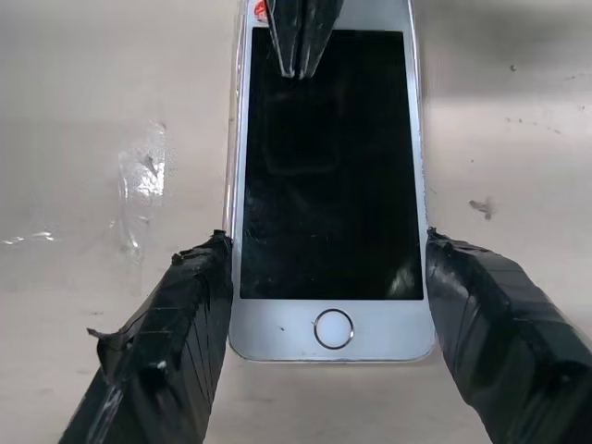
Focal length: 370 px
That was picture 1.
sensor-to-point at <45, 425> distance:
4 in
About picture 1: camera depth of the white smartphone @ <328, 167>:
4 in
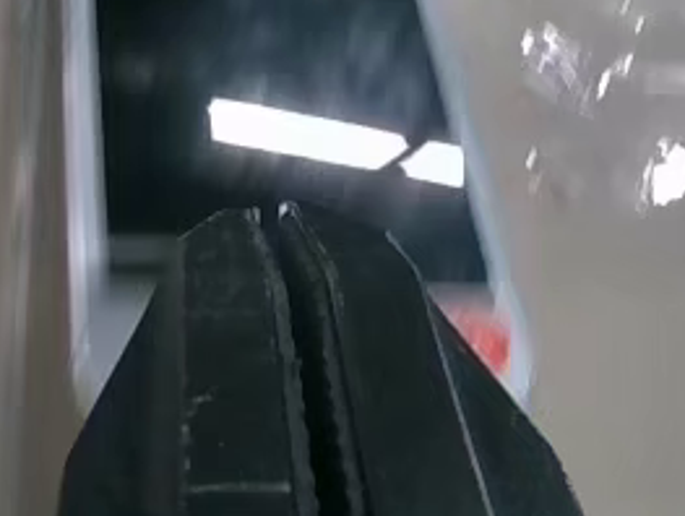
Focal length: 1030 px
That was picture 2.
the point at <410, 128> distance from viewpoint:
6 in
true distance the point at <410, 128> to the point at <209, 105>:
1 in
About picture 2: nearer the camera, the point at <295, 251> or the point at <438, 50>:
The point at <295, 251>
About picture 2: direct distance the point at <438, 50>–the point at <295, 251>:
3 in
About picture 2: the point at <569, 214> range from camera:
6 in
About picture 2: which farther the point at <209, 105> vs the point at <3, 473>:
The point at <209, 105>
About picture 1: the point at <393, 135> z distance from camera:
4 in
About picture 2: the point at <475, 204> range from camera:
5 in
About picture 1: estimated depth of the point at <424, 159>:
5 in
